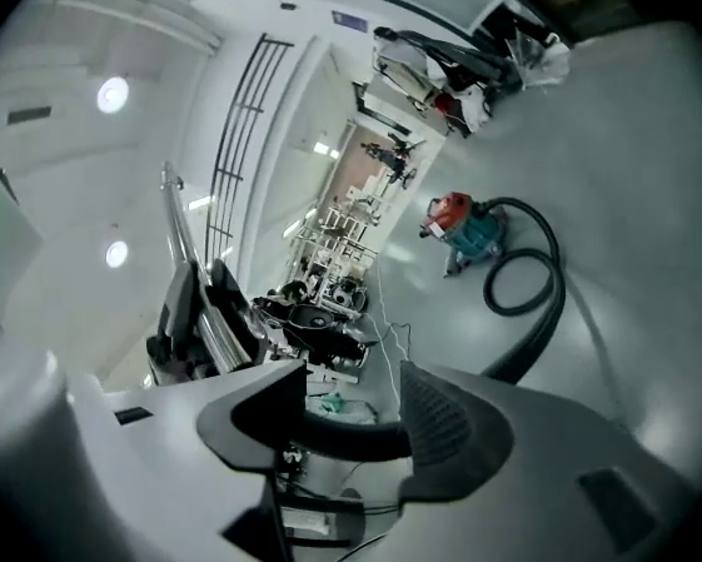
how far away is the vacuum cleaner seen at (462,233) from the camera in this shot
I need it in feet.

3.2

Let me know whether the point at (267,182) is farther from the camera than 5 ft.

Yes

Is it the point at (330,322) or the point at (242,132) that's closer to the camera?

point at (330,322)

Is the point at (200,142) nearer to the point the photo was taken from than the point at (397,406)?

No

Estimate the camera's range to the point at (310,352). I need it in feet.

6.9

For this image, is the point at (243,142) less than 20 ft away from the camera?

Yes

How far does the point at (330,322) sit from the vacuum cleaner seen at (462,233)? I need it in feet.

5.2

